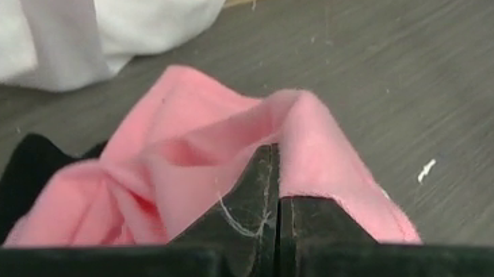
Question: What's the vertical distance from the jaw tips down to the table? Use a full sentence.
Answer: The fingertips are 314 mm off the table.

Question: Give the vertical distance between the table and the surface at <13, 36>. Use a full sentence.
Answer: Measured up from the table, the surface at <13, 36> is at 311 mm.

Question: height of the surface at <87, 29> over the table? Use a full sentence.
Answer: The surface at <87, 29> is 87 mm above the table.

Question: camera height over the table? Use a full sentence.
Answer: The camera is 450 mm above the table.

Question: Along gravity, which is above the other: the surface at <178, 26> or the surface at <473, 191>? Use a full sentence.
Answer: Of the surface at <178, 26> and the surface at <473, 191>, the surface at <178, 26> is higher.

